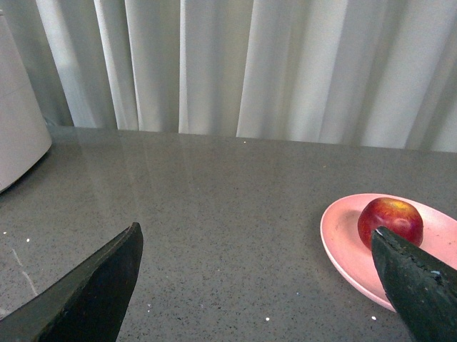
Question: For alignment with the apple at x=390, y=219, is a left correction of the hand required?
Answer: no

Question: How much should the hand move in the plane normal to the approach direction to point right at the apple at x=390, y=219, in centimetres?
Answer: 20.8 to the right, 17.0 down

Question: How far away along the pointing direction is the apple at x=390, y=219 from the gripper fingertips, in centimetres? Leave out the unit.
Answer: 21.9

